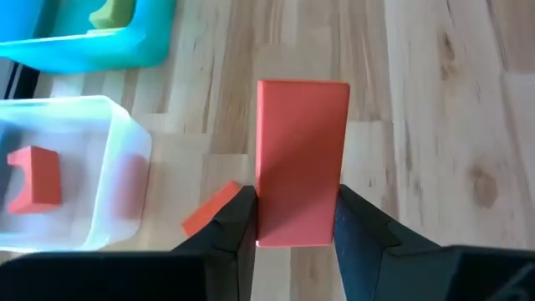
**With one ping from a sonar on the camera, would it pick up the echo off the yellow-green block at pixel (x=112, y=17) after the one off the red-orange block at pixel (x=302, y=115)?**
yes

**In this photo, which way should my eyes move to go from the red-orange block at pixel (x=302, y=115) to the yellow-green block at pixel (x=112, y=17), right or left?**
left

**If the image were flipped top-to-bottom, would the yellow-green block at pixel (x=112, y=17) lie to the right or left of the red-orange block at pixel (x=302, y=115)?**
left

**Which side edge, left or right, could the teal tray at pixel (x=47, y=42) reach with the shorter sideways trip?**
left

